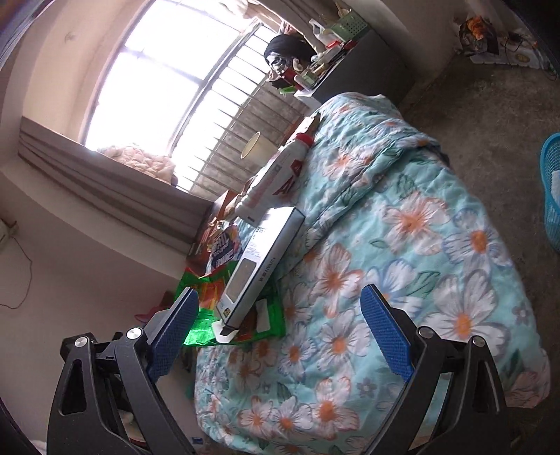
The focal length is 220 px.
Estimate, in the real 3D scene, the distance from the spot at pixel (191, 294) to the box at pixel (263, 263).
around 0.183 m

Estimate, in the real 3D scene, the distance from the spot at pixel (107, 228) to the spot at pixel (175, 273).
around 0.622 m

Estimate, in the real 3D scene, the distance from the spot at pixel (261, 86) to the spot at pixel (225, 185).
around 1.250 m

Estimate, in the real 3D scene, the distance from the spot at pixel (278, 398) to the spot at pixel (215, 281).
around 0.252 m

I need to know: is the box at pixel (263, 263) over 0.5 m from the camera? (Y/N)
N

Work out which of the spot at pixel (261, 86) and the spot at pixel (191, 294) is closer to the camera.
the spot at pixel (191, 294)

How far off is the spot at pixel (225, 185) from whoever took this picture?
around 2.552 m

